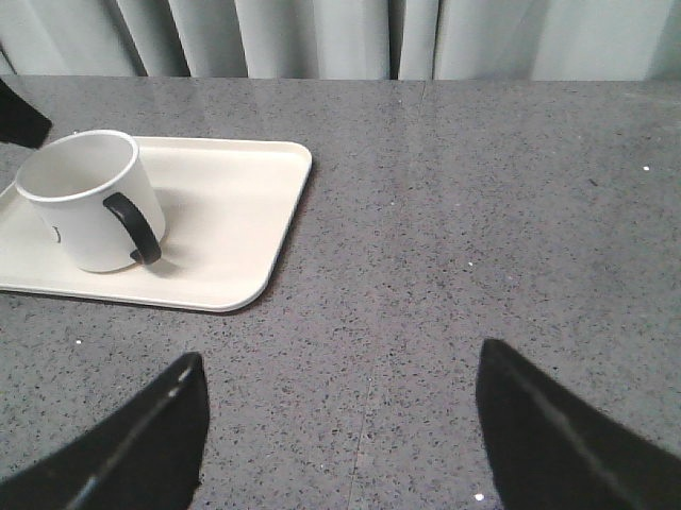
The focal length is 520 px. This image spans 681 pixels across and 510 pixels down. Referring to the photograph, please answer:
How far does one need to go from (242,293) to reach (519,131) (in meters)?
0.330

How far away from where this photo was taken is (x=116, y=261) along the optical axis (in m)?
0.434

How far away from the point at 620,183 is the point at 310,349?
0.314 m

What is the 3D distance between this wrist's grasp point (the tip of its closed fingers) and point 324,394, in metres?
0.243

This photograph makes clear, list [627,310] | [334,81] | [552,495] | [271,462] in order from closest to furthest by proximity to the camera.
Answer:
[552,495]
[271,462]
[627,310]
[334,81]

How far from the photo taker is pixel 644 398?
326mm

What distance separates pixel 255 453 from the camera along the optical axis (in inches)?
12.82

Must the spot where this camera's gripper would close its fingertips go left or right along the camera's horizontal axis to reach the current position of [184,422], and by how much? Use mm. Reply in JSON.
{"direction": "left", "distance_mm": 31}

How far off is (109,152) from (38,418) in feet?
0.709

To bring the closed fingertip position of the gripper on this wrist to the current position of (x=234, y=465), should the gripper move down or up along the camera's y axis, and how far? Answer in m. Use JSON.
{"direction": "down", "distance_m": 0.104}

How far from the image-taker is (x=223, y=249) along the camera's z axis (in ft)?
1.496

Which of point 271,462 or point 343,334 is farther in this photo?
point 343,334

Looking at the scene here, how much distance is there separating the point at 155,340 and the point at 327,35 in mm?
428

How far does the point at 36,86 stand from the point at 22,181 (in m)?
0.397

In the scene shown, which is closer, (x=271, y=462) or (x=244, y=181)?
(x=271, y=462)

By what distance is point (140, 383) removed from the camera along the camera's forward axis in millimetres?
371

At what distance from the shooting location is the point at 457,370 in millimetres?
353

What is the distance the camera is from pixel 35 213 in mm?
518

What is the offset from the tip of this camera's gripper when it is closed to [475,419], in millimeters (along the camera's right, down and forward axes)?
(82, 78, 211)

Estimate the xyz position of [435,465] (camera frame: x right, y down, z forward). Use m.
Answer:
(0.058, 0.131, 0.309)

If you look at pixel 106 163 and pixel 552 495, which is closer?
pixel 552 495

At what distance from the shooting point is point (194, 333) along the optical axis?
1.300ft

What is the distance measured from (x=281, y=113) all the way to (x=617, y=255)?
38.4 centimetres

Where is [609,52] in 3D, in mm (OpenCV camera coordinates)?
(301, -211, 586)

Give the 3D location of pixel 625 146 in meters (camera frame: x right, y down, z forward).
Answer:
(0.275, -0.092, 0.505)

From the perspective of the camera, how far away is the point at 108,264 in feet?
1.427

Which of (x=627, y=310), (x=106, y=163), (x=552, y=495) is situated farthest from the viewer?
(x=106, y=163)
